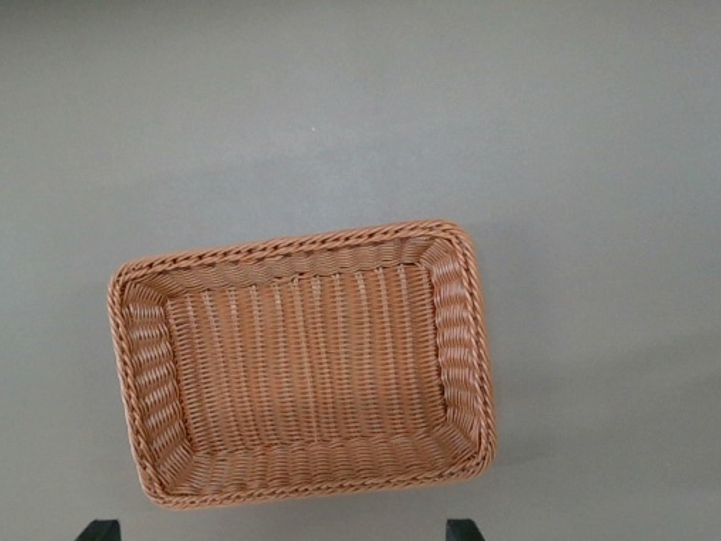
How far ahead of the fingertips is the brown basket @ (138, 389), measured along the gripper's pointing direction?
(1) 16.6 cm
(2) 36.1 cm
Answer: (2)
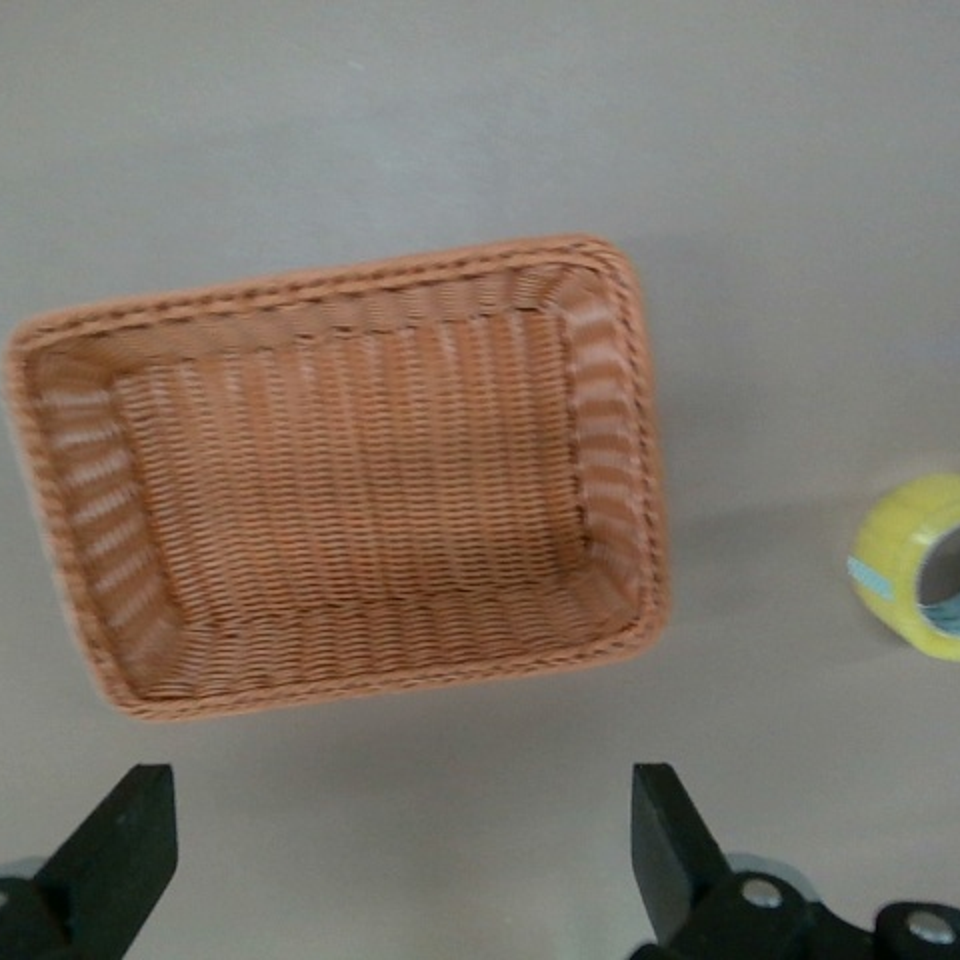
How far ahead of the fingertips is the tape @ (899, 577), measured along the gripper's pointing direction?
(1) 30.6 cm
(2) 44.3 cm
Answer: (1)
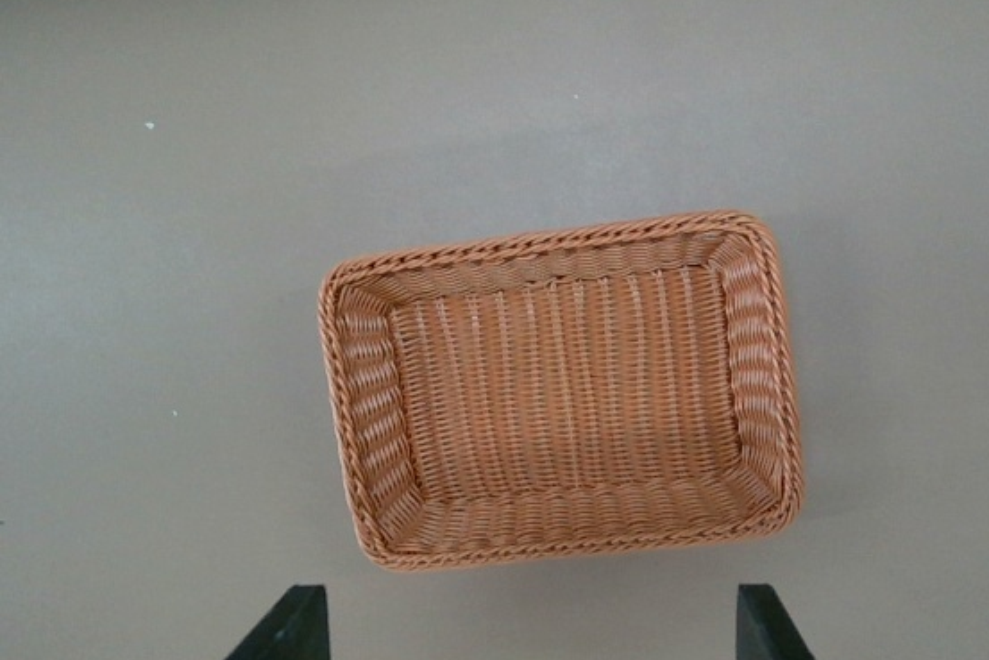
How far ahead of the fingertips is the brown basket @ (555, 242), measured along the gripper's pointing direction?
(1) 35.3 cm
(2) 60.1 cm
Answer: (1)
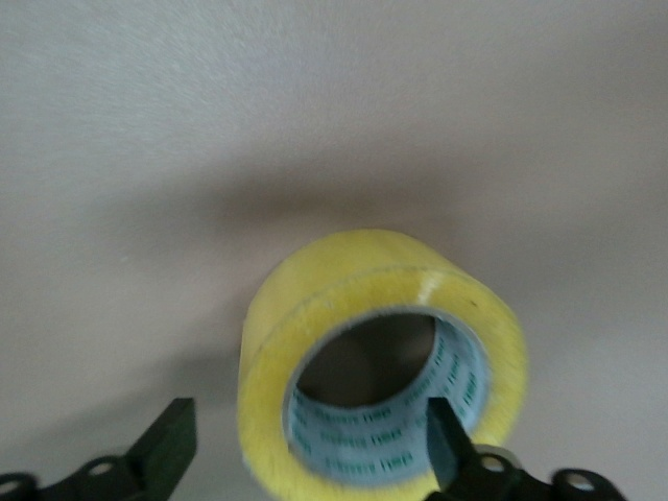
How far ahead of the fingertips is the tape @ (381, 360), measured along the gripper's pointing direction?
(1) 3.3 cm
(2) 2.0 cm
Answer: (1)
